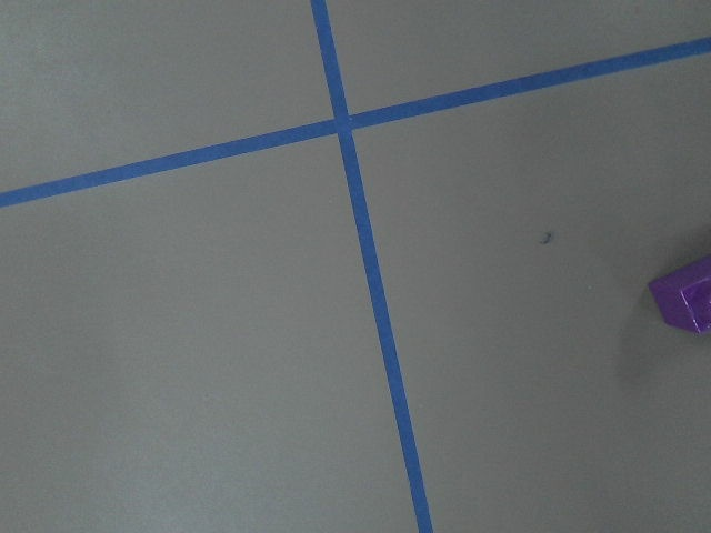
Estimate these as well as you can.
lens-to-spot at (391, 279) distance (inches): 14.0
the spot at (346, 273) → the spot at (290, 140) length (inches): 3.9
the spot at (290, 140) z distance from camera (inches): 13.9
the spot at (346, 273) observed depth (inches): 14.0
